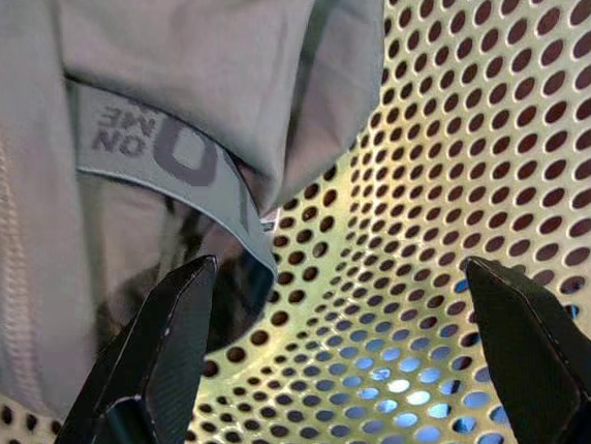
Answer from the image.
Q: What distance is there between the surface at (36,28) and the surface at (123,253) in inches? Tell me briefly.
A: Around 2.2 inches, point to point.
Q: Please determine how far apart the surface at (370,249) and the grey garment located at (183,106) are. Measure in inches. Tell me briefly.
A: Around 5.9 inches, point to point.
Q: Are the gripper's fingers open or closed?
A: Open, spread apart.
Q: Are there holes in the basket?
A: Yes, it is covered in small holes.
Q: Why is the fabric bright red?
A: It isn't; it's grey.
